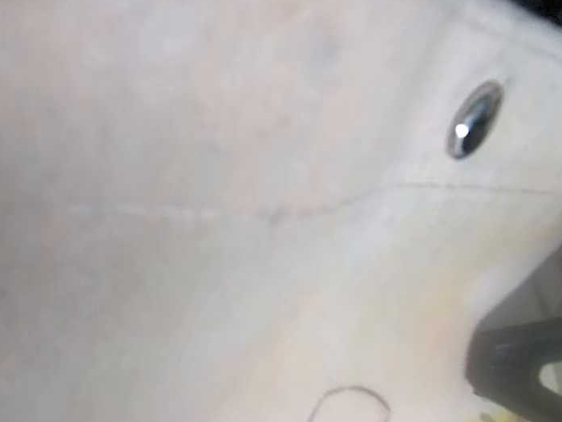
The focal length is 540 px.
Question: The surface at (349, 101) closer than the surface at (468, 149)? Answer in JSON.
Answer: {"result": true}

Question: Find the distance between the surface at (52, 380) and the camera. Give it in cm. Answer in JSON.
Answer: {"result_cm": 6.0}

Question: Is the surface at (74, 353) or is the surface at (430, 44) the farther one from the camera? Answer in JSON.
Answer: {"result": "surface at (430, 44)"}

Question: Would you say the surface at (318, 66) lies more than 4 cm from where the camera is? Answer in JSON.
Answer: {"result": true}

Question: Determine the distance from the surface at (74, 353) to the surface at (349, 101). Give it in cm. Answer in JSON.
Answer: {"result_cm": 4.5}

